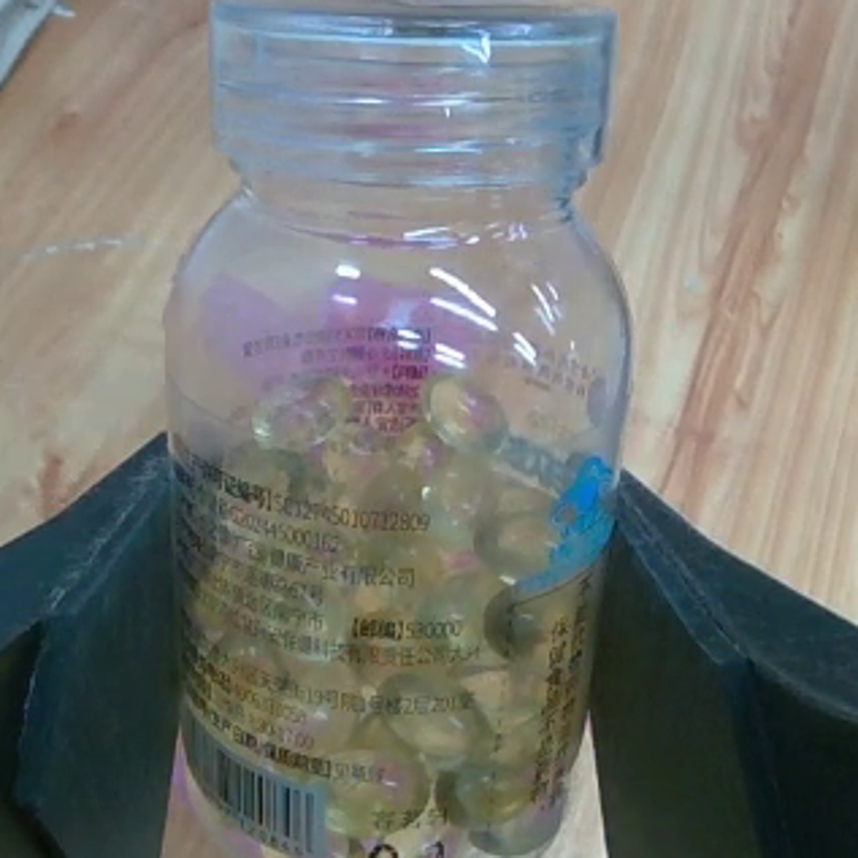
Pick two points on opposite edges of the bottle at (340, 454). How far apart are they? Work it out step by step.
Actual size ≈ 4.4 cm
Endpoints: (174, 454), (615, 454)
Apparent size = 615 - 174 = 441 px
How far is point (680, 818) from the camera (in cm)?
9.0
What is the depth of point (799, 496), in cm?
28.5
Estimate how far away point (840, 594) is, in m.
0.273
